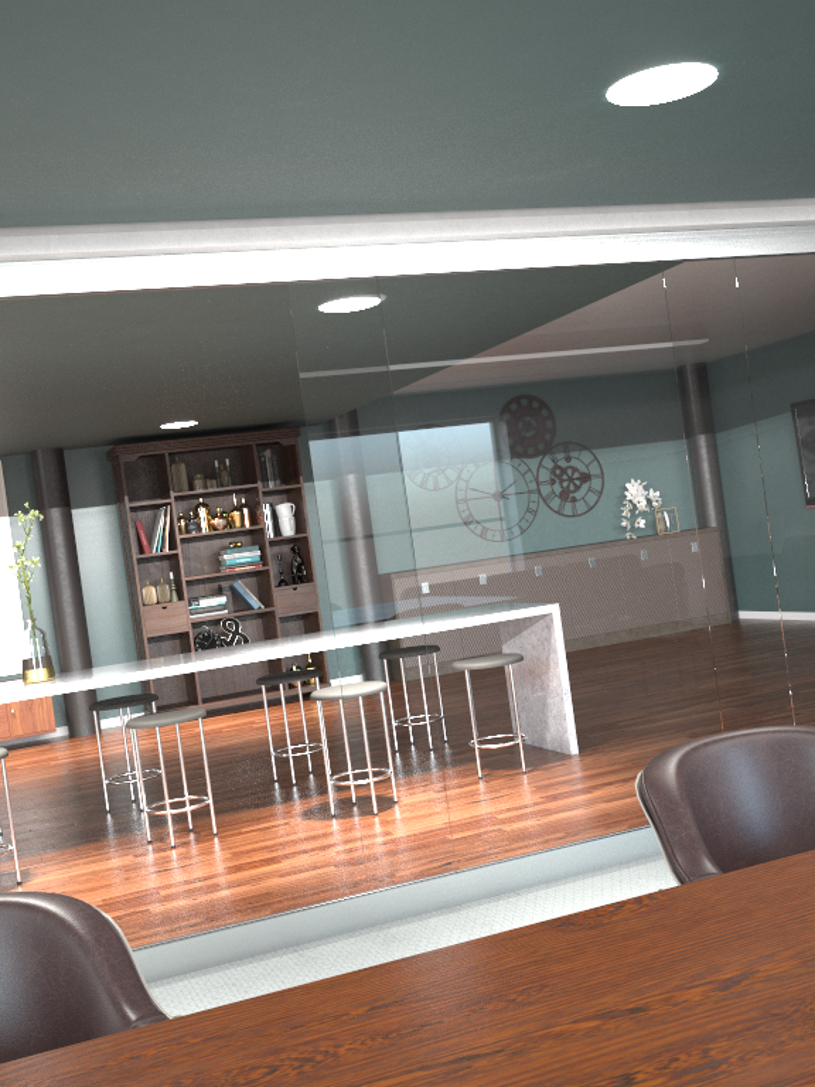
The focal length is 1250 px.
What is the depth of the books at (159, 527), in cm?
898.0
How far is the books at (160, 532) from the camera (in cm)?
898.4
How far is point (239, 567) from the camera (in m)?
9.181
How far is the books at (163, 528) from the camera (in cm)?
899.1
